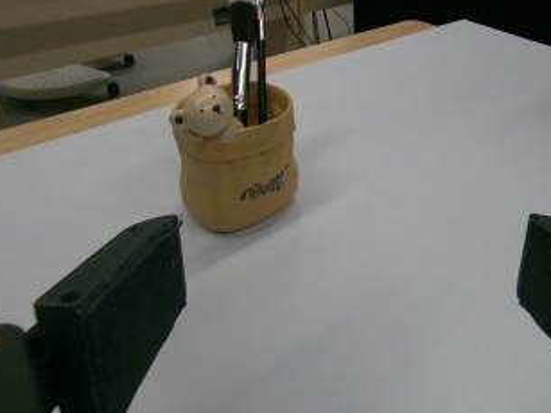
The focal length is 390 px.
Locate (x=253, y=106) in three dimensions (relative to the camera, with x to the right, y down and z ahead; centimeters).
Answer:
(-1.5, -7.2, 28.5)

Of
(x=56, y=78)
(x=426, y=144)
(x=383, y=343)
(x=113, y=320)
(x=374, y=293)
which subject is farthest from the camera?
(x=56, y=78)

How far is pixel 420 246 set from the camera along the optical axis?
0.839 feet

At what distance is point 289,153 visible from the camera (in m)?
0.266

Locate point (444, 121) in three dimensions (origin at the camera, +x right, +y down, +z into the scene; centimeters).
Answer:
(17.0, -8.6, 37.8)

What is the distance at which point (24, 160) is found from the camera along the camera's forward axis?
360 mm

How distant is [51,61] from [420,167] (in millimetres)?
1335

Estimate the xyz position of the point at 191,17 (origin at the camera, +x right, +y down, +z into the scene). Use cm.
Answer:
(-30.1, -68.5, 144.1)

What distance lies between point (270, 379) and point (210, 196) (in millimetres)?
117

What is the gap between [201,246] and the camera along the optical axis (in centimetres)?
26.9

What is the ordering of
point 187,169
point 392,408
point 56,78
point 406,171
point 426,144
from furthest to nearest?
point 56,78 → point 426,144 → point 406,171 → point 187,169 → point 392,408

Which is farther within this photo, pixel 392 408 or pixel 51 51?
pixel 51 51

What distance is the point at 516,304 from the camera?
8.54 inches

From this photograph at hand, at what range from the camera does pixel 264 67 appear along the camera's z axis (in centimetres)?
26.7

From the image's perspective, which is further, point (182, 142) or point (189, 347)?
point (182, 142)

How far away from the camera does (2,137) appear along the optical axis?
431 mm

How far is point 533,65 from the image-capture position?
47.3 centimetres

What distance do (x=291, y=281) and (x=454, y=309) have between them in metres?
0.098

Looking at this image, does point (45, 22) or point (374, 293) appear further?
point (45, 22)

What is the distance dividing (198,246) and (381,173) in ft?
0.521

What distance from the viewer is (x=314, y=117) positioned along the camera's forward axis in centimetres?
39.5

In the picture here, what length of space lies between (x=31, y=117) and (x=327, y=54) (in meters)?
1.581

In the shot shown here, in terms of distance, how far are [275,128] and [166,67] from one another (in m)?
2.012
